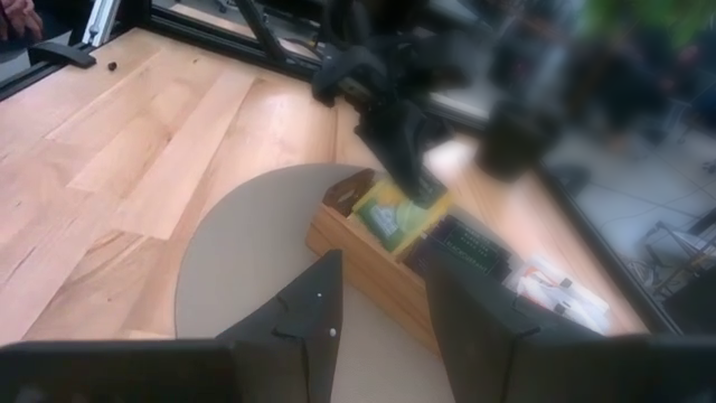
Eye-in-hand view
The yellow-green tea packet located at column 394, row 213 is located 21.9 centimeters from the end effector's fingertips.
